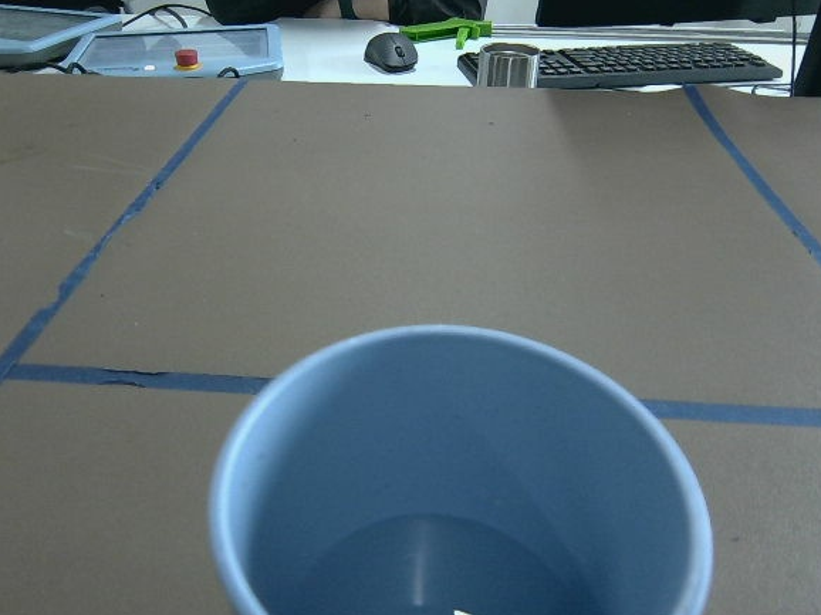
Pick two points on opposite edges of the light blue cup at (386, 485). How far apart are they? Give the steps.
Actual span ≈ 8.1 cm
Edges: (210, 485), (699, 485)
Span in the image = 699 - 210 = 489 px
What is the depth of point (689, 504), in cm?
10.7
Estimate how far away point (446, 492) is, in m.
0.16
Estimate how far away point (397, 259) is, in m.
0.36
